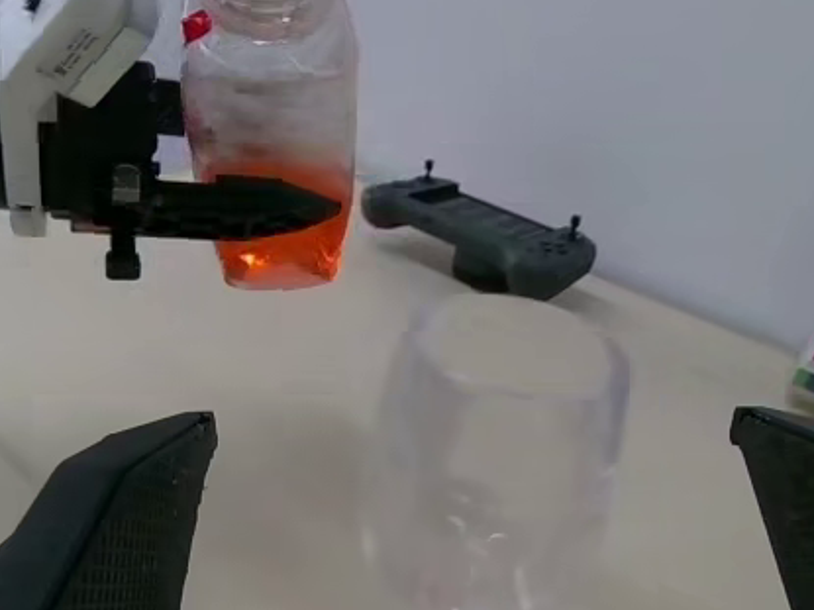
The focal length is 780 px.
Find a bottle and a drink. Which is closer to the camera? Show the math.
Bottle: at (271, 97), depth: about 27.4 cm
Drink: at (279, 246), depth: about 31.5 cm
Depths: 27.4 < 31.5
Closer: bottle
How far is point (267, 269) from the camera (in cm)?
32.4
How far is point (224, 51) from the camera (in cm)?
26.1
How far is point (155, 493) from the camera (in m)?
0.081
